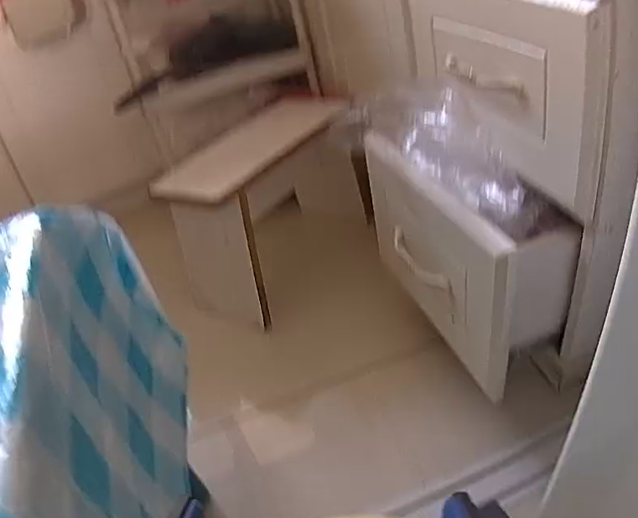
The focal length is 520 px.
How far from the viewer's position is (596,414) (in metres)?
0.280

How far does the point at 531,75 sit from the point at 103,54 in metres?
1.004

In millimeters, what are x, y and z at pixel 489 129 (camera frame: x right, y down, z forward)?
(189, -154, 555)

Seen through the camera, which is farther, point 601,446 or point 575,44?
point 575,44

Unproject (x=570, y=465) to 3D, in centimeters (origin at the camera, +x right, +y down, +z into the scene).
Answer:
(18.5, 14.1, 32.1)

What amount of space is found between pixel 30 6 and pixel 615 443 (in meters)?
1.206

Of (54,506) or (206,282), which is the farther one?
(206,282)

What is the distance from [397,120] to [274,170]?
0.234m

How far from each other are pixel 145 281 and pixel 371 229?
1.759ft

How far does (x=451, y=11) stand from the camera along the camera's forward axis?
0.536 metres

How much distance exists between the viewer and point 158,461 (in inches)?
17.61

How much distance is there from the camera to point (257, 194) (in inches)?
32.46

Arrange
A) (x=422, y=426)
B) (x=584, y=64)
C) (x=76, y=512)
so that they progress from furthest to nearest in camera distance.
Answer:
(x=422, y=426) > (x=584, y=64) > (x=76, y=512)

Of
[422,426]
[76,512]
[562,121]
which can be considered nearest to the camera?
[76,512]

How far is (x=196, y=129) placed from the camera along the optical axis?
42.63 inches

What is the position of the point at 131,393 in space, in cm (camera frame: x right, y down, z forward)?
(-17.9, 12.1, 45.5)

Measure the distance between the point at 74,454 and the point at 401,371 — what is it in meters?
0.548

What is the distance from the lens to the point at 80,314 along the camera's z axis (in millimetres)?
385

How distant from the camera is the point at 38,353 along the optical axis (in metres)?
0.272

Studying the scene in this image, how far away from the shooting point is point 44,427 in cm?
23.5

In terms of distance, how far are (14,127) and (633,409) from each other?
4.370 ft

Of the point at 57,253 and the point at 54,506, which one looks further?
the point at 57,253

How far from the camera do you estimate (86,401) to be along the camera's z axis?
0.320 metres
